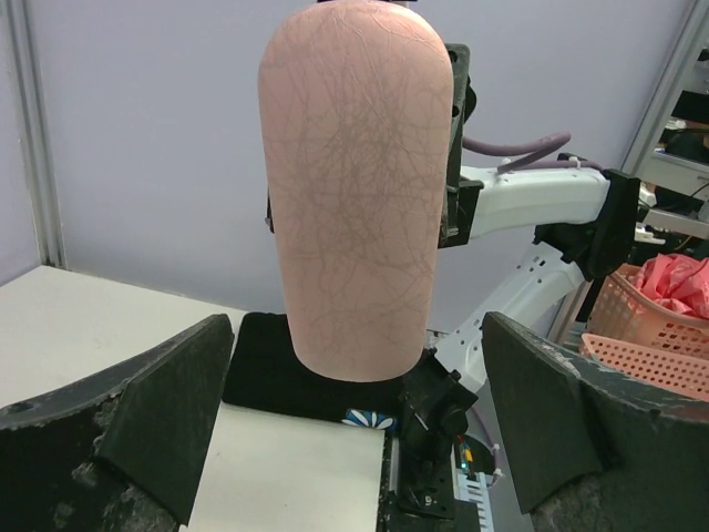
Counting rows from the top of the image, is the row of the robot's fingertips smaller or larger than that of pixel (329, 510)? Smaller
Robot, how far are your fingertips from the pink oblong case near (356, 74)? About 7.8 cm
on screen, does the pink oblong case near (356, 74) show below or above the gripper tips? Above
